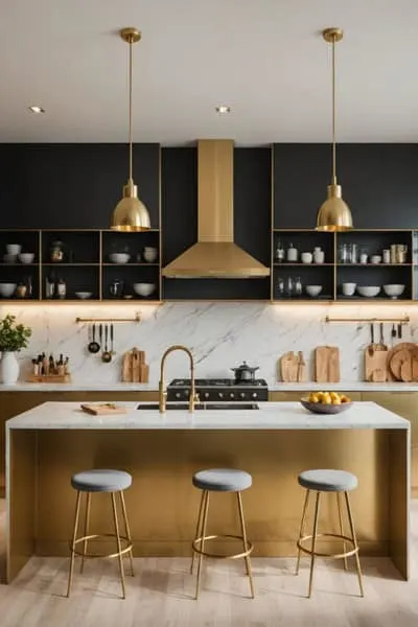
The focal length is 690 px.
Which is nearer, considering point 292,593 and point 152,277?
point 292,593

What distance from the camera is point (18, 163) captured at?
5883 millimetres

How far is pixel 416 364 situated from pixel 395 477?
2258 mm

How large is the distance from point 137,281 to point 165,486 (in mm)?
2464

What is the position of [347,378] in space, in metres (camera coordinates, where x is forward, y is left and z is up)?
(6.09, -1.23, -0.58)

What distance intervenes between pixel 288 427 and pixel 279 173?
2903mm

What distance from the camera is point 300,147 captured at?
5887 mm

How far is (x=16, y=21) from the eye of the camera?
3.47m

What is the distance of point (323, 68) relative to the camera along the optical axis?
13.4 feet

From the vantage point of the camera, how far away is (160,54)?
12.8ft

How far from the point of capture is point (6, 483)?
3.63 meters

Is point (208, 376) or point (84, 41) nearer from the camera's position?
point (84, 41)

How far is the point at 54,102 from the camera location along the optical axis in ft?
15.6

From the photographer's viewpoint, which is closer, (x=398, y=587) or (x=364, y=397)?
(x=398, y=587)

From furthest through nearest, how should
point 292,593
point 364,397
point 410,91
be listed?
point 364,397 > point 410,91 > point 292,593

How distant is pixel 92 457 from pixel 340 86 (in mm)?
2777

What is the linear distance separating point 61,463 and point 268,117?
2.88 metres

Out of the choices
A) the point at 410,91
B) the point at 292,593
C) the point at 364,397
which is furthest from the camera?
the point at 364,397

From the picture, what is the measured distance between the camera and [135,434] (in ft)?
13.2

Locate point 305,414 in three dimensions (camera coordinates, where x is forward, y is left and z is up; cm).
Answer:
(393, -55, -58)

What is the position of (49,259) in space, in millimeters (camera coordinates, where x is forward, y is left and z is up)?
(6027, 1397, 472)

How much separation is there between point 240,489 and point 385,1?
98.0 inches

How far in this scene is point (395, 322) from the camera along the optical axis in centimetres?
609
